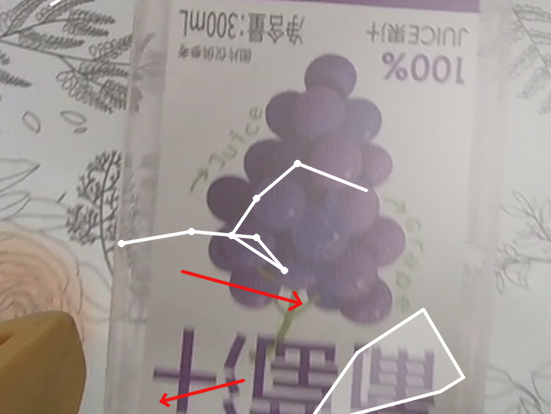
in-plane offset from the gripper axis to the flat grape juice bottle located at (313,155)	0.3 cm to the left, 2.3 cm up
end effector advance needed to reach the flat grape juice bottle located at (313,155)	1.9 cm
